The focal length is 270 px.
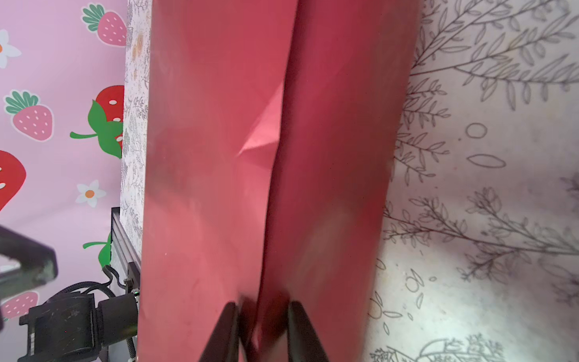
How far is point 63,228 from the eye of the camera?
0.578 m

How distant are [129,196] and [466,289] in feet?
1.842

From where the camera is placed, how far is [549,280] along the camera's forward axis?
0.098m

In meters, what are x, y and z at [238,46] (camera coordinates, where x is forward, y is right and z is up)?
(0.086, -0.018, 0.043)

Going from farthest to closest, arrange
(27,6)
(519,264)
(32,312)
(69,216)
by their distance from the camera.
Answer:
(69,216) → (27,6) → (32,312) → (519,264)

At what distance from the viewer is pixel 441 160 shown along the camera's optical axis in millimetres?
118

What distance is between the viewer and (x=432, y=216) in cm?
12.1

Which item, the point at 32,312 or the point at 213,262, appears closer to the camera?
the point at 213,262

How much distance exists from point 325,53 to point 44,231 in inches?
29.64

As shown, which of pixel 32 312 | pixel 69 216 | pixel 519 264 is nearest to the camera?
pixel 519 264

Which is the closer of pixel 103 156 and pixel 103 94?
pixel 103 94

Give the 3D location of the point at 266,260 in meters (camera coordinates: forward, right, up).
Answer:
(0.082, -0.007, -0.023)

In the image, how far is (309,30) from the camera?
0.235ft

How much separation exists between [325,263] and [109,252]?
0.760 metres

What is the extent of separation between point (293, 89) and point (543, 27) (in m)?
0.089

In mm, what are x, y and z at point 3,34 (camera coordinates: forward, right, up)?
(428, -530, 254)

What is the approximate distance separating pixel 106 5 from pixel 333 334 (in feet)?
2.336

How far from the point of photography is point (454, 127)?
0.114 m

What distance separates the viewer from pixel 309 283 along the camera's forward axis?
0.097 m

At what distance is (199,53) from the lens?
10.7cm

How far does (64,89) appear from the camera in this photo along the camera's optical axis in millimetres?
509

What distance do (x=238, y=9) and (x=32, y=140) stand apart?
65.9 centimetres
